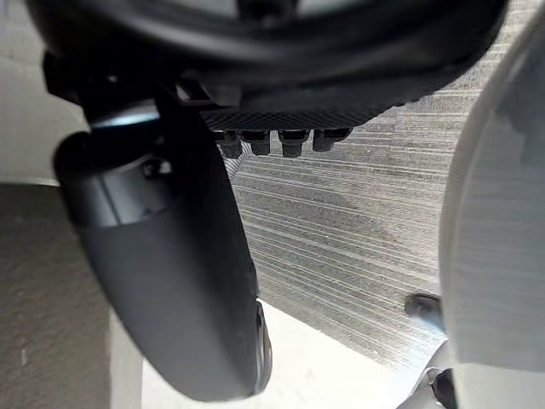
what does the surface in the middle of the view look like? grey with thin pale streaks
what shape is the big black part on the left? long, with a rounded end
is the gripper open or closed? Can't tell for sure, as it's not clear which parts here are gripper fingers.
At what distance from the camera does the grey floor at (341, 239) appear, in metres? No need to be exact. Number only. 0.72
